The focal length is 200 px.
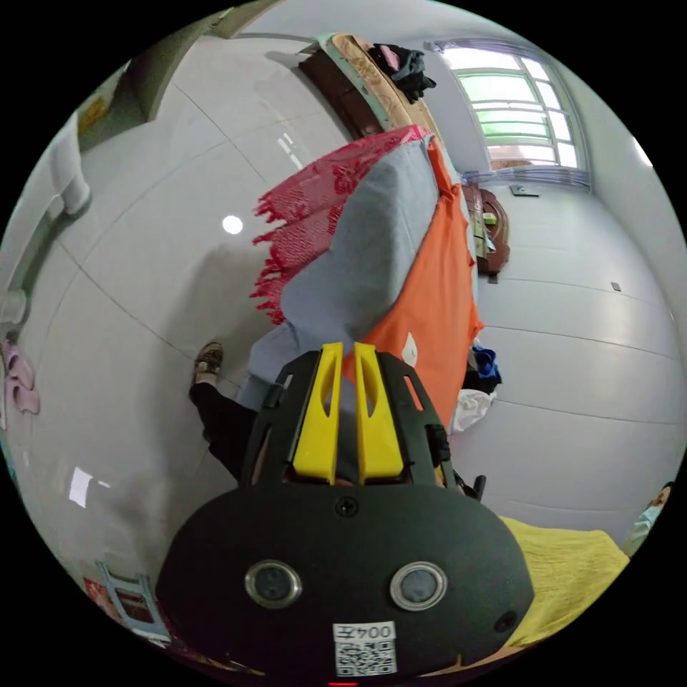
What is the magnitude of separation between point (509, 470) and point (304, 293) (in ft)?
5.726

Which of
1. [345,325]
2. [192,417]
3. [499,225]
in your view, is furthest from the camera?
[499,225]

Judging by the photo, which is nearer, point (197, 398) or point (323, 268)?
point (323, 268)

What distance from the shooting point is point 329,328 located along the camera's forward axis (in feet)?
1.248

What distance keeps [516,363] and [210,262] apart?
2.343 m

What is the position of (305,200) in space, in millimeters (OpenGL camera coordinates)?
(-109, 386, -422)

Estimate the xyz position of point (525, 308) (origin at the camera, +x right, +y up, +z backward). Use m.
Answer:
(1.770, 0.429, -1.516)

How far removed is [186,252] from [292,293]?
943 mm

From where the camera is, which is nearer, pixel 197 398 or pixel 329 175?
pixel 329 175

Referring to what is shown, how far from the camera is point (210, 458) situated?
3.165ft

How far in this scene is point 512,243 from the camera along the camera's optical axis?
1912mm

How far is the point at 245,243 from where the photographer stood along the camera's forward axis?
3.402ft

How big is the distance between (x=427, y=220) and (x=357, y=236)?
0.222 meters

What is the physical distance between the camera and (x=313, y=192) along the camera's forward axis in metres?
0.398

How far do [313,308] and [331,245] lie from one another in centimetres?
12.7

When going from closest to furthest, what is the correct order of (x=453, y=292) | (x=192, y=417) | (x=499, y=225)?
(x=453, y=292)
(x=192, y=417)
(x=499, y=225)

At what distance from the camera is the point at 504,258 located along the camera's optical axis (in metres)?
1.804

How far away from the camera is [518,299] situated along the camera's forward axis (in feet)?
5.243

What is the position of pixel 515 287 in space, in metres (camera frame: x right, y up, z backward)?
(1.814, 0.698, -1.667)

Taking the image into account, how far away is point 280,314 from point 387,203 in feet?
1.173

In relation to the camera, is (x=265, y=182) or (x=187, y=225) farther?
(x=265, y=182)

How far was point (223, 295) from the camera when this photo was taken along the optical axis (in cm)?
99.4

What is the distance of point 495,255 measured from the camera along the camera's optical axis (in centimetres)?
185.7
